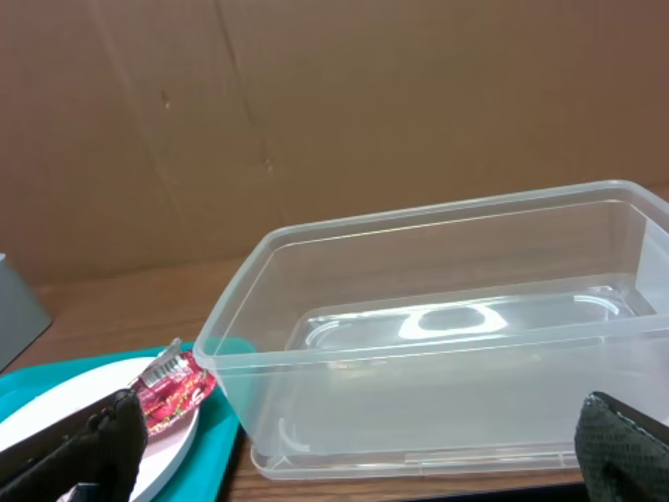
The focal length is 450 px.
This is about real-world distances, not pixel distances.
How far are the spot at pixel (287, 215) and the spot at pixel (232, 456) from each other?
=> They're about 36.3 cm apart.
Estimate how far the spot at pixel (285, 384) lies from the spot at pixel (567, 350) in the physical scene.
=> Best guess: 16.0 cm.
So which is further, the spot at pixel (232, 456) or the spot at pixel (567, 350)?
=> The spot at pixel (232, 456), by depth.
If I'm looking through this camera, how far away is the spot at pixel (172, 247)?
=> That's 67.8 cm.
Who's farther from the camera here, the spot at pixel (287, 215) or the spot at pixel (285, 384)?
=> The spot at pixel (287, 215), it's more distant.
